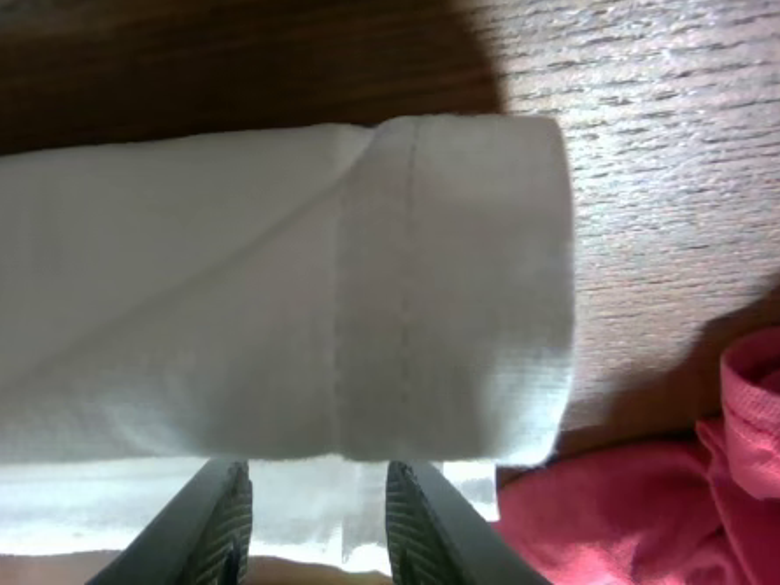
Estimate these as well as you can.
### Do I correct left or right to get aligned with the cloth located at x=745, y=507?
Right, as far as I can tell.

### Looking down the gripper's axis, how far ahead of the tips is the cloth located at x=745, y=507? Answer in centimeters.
Approximately 2.6 cm.

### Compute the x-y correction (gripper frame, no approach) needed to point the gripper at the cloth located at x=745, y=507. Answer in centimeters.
It's 10.1 cm to the right and 3.5 cm down in the gripper's frame.

